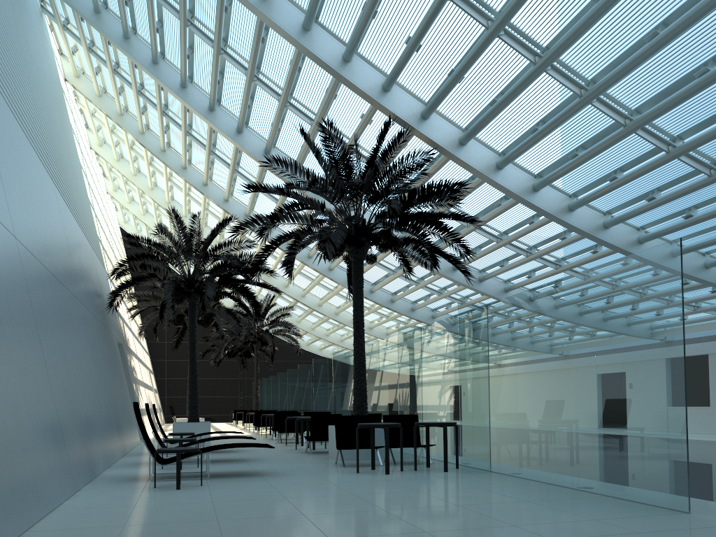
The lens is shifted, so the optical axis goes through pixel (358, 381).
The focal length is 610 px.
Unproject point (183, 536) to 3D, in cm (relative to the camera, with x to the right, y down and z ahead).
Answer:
(-144, 127, 502)

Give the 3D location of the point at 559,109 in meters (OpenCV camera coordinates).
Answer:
(3.70, -4.99, 11.17)

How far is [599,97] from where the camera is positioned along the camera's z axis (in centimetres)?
1022

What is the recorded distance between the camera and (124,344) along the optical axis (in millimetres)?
20943

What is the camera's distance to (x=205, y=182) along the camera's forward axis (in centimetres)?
2297

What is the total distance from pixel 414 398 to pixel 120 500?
662 cm

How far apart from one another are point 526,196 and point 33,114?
10079 millimetres

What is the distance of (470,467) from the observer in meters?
9.47

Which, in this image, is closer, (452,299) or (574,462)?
(574,462)

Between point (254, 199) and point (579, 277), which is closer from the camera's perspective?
point (579, 277)

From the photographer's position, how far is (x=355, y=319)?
1261cm

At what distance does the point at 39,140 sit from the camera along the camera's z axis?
11.8 meters

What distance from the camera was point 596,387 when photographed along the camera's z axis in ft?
23.3

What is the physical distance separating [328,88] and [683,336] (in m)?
10.4

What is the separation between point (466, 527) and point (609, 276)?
11.5ft

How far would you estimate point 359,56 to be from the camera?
40.6 feet

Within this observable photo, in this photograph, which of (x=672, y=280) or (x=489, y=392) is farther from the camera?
(x=489, y=392)

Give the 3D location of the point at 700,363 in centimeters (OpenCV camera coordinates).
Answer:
(1356, -74, 2409)

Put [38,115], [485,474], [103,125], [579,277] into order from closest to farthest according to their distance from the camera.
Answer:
[579,277]
[485,474]
[38,115]
[103,125]

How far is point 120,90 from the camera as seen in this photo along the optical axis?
21.2 metres

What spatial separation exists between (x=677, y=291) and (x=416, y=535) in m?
3.51

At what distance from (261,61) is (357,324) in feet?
23.3

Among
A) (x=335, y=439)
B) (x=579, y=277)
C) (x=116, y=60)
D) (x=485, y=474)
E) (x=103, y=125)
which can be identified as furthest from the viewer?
(x=103, y=125)
